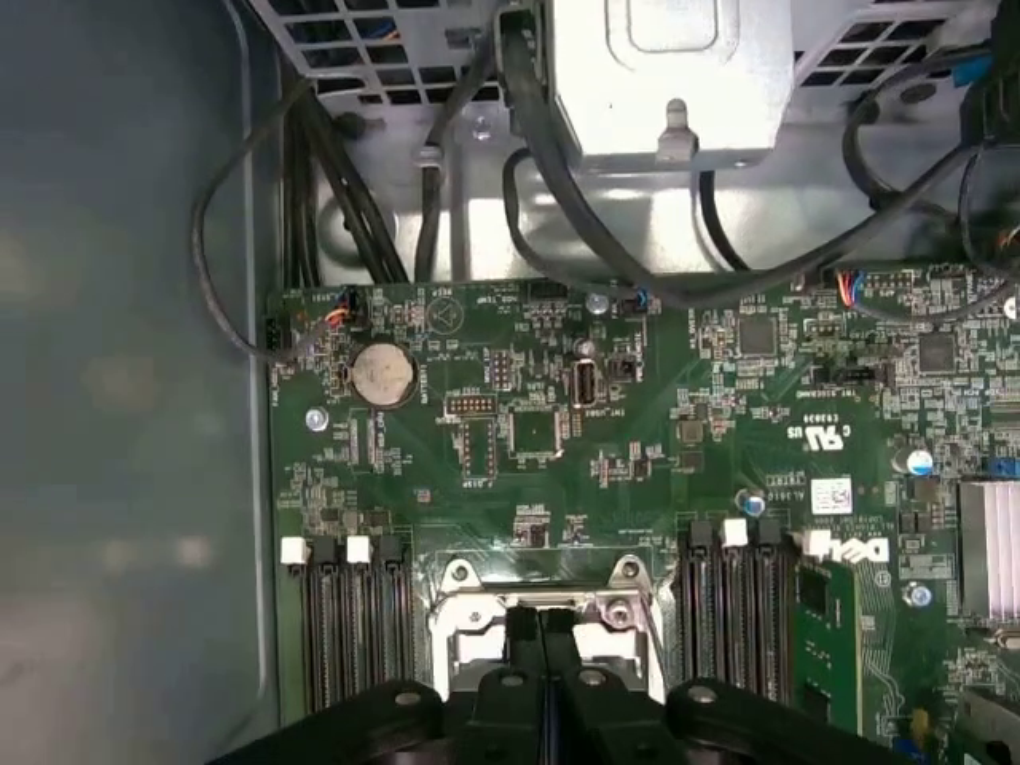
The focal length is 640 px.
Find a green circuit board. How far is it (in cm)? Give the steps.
Position in the image: (533, 431)
Edge pixels: (274, 516), (957, 520)
Size in the image = √((957 - 274)² + (520 - 516)²) = 683 px
Actual size ≈ 22.5 cm
Depth = focal length × actual size / size in the image = 640 × 22.5 / 683 = 21.1 cm
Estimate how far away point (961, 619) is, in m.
0.203
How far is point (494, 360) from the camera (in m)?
0.209
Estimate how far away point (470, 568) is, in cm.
20.6
